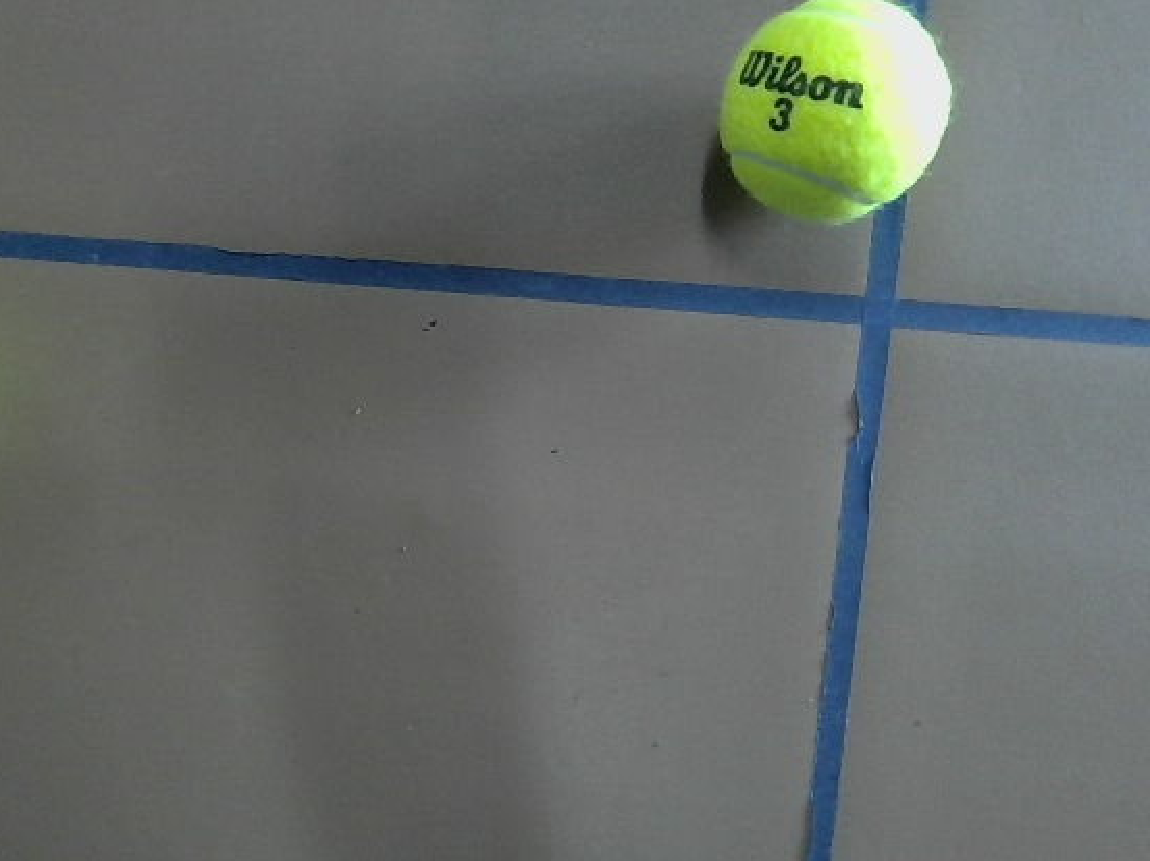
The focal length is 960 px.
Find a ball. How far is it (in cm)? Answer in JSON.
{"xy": [839, 92], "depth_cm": 27.5}
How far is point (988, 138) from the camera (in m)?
0.334
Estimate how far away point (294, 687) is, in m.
0.366
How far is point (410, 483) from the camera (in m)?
0.358
